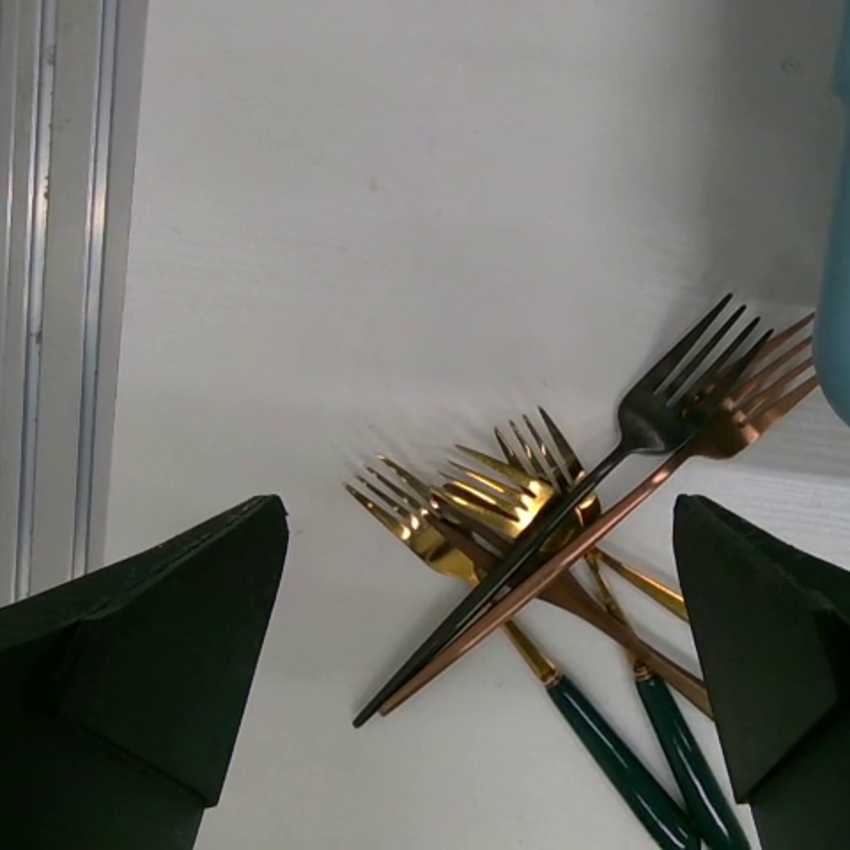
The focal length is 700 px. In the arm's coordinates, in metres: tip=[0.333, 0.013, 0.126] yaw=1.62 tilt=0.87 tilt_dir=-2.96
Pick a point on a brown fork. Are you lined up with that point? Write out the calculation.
Brown fork: pixel (765, 397)
Spot straight below the gripper: (533, 469)
Offset right in the picture ≈ 0.083 m
Offset up in the picture ≈ 0.026 m
Picture right, in the arm's axes = (cos(yaw), sin(yaw)) = (cos(1.62), sin(1.62)) = (-0.049, 0.999)
Picture up, in the arm's axes = (-sin(yaw), cos(yaw)) = (-0.999, -0.049)
Move = offset right × picture right + offset up × picture up = 0.083 × (-0.049, 0.999) + 0.026 × (-0.999, -0.049) = (-0.030, 0.082) m
Goal = tip + move = (0.333, 0.013) + (-0.030, 0.082) = (0.303, 0.095) m
Distance to move = √((-0.030)² + 0.082²) = 0.087 m
Lined up (within 0.02 m)? 0.087 ≥ 0.02, so no
